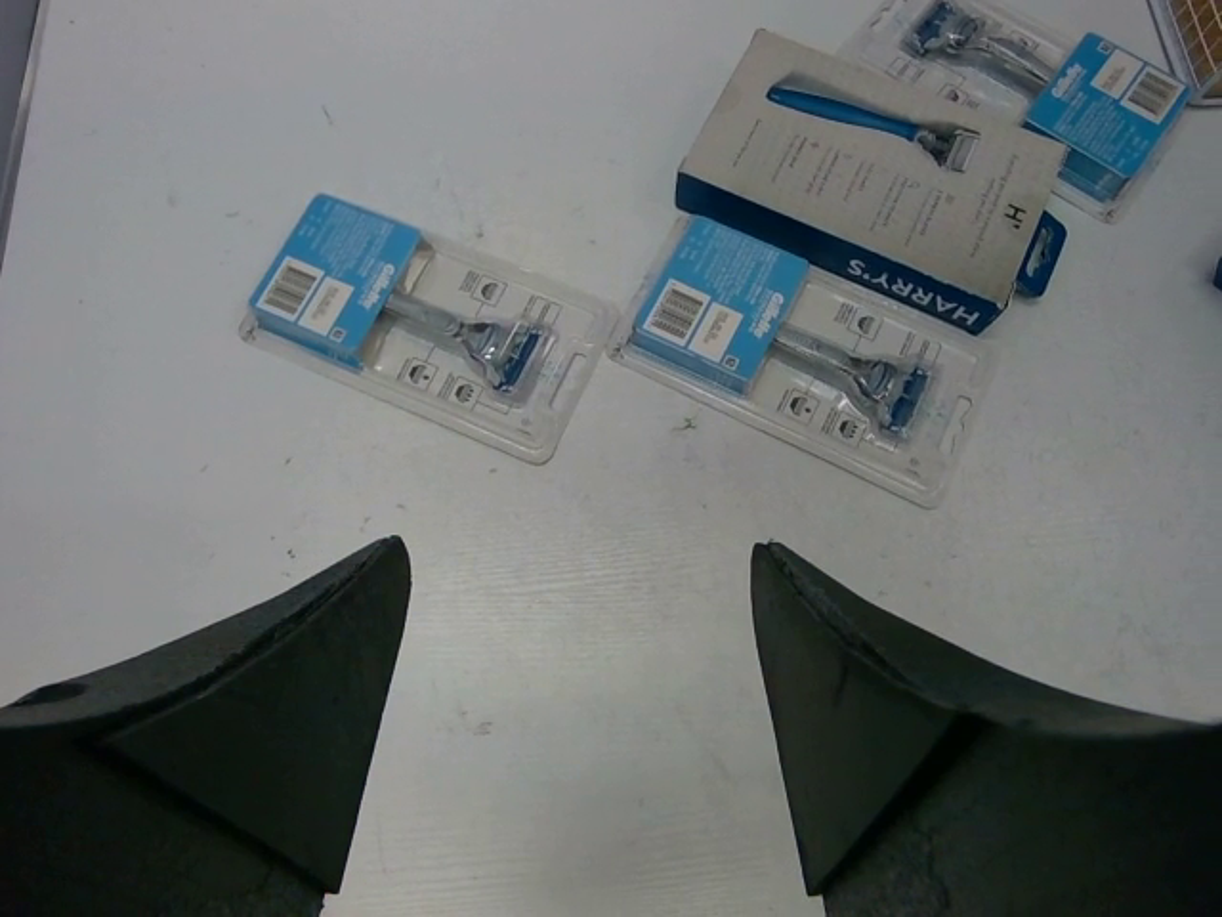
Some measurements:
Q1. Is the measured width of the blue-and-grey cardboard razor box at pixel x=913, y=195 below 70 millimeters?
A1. No

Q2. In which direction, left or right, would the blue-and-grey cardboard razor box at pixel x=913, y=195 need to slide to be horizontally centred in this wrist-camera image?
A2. Left

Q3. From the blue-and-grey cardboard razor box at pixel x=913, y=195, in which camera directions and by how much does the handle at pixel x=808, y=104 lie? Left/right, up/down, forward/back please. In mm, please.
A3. Left by 51 millimeters, up by 58 millimeters, forward by 18 millimeters

